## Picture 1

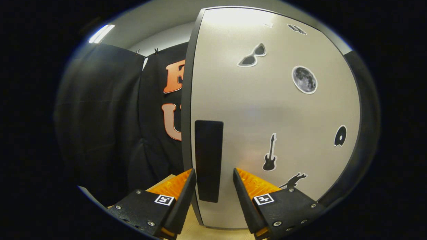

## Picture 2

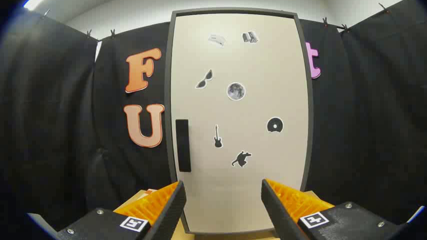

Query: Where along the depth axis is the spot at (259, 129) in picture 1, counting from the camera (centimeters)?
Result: The spot at (259, 129) in picture 1 sits about 12.3 centimetres away.
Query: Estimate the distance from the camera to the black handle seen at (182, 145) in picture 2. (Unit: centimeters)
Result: Somewhere near 35.0 centimetres.
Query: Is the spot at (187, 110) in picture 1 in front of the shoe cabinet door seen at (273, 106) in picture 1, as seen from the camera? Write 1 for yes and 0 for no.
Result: 0
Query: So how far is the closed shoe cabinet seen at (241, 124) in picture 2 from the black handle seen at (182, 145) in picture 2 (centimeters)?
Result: The distance is about 13.9 centimetres.
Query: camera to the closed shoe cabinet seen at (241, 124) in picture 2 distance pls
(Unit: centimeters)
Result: I'd estimate 35.1 centimetres.
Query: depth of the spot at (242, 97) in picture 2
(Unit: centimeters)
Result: Somewhere near 34.6 centimetres.
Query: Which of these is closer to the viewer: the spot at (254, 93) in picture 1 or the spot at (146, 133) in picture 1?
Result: The spot at (254, 93) in picture 1, it seems.
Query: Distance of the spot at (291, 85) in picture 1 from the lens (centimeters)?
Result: Around 11.0 centimetres.
